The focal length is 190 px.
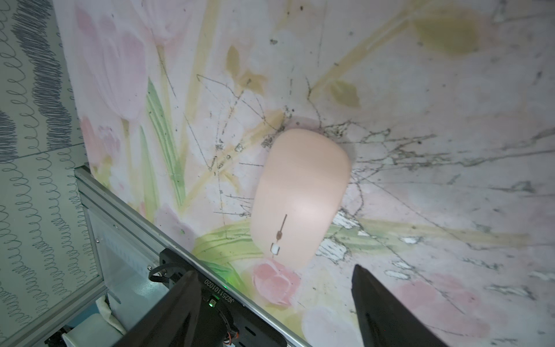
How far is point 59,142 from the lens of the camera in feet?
0.95

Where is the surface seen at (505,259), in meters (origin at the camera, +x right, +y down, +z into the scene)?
(0.130, 0.047, 0.109)

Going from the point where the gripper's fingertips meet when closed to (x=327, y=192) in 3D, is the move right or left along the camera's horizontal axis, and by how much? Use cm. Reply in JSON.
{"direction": "right", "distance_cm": 3.2}

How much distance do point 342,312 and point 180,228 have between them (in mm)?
198

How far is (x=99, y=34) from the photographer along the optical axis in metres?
0.19

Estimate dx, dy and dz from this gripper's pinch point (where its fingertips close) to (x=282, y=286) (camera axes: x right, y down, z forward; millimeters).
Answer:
(7, 60, 104)

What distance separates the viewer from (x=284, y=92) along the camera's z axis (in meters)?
0.13

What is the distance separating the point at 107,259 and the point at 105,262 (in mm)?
15

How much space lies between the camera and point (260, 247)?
16.7 centimetres

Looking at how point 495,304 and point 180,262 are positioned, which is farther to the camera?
point 180,262

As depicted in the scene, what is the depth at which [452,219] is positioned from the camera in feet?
0.37

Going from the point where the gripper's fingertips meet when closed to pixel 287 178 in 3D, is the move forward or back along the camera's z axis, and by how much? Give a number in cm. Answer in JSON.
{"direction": "forward", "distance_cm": 3.2}

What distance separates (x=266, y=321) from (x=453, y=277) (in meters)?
0.20

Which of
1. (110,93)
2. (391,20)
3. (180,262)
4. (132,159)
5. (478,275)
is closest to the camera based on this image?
(391,20)

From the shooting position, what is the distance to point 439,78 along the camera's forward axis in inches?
3.76

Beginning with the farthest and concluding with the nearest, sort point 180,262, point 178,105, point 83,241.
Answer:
point 83,241 → point 180,262 → point 178,105

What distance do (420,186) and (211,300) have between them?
25.4 cm

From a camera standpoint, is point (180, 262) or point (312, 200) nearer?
point (312, 200)

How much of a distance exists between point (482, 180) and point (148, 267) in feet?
1.30

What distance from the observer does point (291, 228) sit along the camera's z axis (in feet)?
0.44

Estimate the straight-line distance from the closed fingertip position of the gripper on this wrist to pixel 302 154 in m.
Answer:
0.07

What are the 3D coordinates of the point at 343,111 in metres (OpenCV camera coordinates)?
(0.042, -0.034, 0.119)

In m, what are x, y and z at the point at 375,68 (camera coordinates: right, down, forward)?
(0.055, -0.051, 0.105)

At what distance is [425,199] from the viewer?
0.12 metres

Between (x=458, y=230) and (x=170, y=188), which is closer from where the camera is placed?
(x=458, y=230)

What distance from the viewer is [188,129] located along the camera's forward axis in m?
0.18
